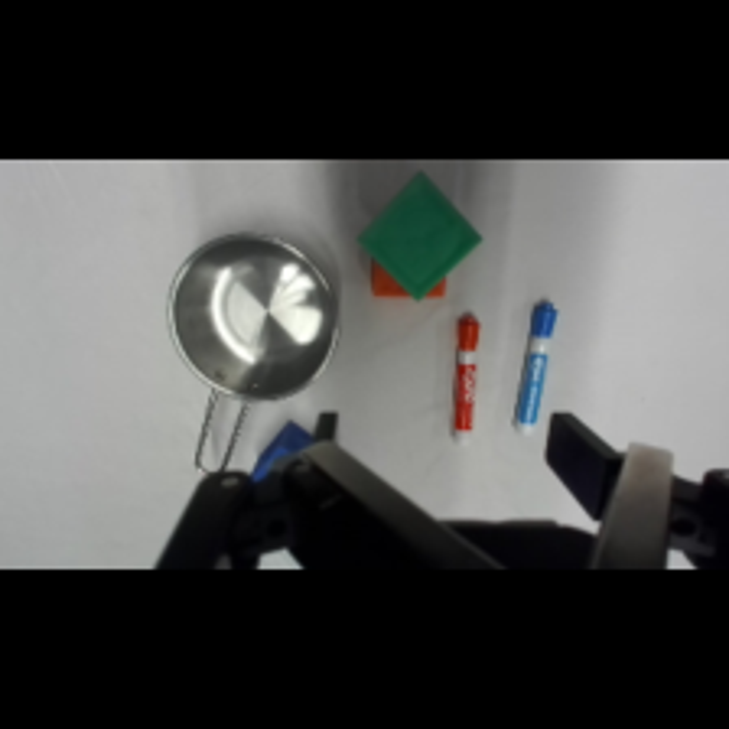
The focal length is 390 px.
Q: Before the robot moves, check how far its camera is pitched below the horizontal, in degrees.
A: 74°
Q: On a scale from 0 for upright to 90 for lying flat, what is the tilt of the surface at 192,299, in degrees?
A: 21°
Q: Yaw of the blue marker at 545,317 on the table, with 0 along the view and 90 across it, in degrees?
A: 7°
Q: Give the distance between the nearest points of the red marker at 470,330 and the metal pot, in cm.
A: 11 centimeters
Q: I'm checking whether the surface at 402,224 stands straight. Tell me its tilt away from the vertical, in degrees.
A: 78°
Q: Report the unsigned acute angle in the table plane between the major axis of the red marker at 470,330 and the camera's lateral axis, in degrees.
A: 88°
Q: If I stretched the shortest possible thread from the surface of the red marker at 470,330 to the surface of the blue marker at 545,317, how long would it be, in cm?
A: 4 centimeters
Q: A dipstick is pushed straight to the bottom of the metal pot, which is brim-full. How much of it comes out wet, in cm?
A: 4 centimeters
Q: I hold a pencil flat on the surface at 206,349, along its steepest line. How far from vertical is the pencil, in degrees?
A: 17°
